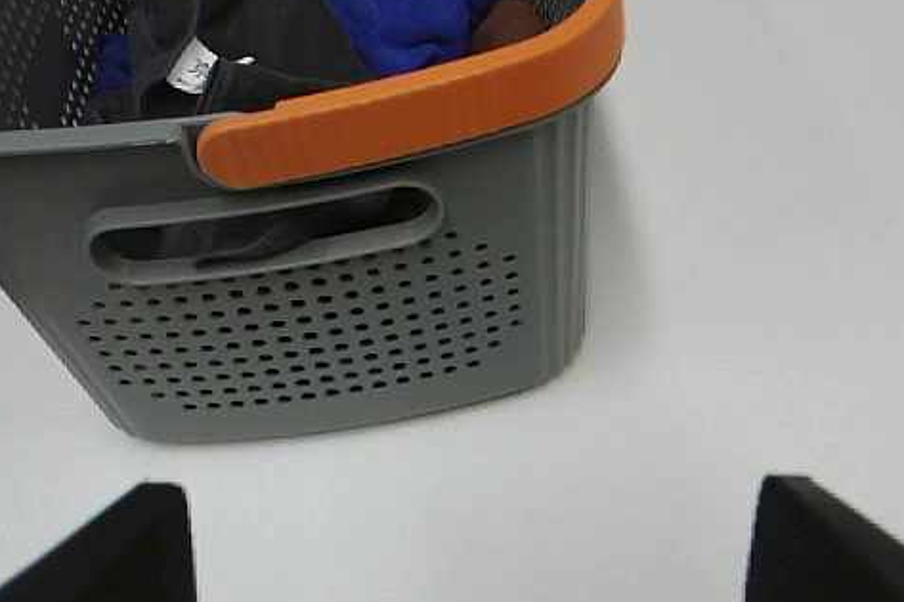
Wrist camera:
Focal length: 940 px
[INFO] the towel @ (226, 16) vertical offset from gripper line, end-effector frame (meters; use signs: + is up): 0.034
[INFO] the towel @ (226, 16) lateral side vs the fingertips: left
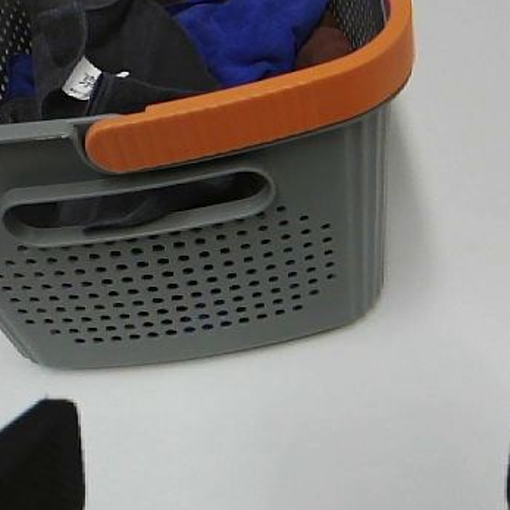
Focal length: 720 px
[INFO] the grey perforated basket @ (181, 282) lateral side vs the fingertips: left
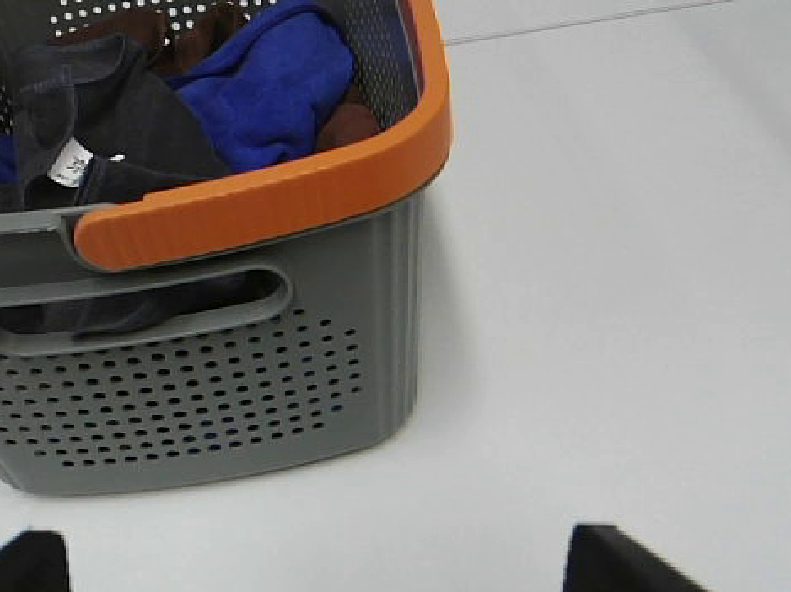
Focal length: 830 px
[INFO] the grey perforated basket @ (184, 397) lateral side vs the fingertips: left
